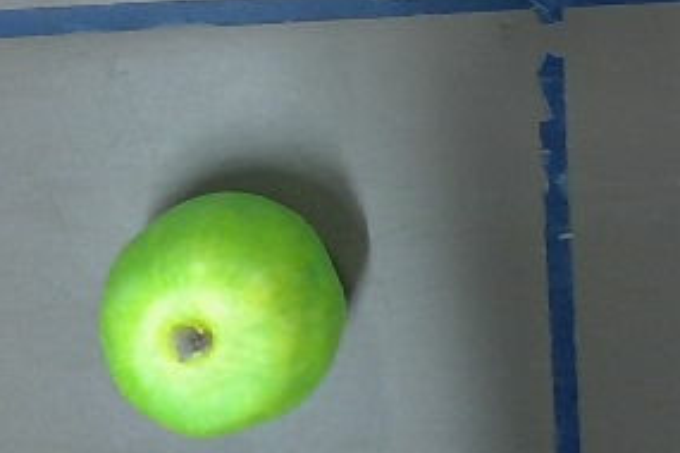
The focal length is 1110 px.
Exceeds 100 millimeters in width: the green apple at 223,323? Nope
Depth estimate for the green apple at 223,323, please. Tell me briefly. The green apple at 223,323 sits 354 millimeters from the camera.
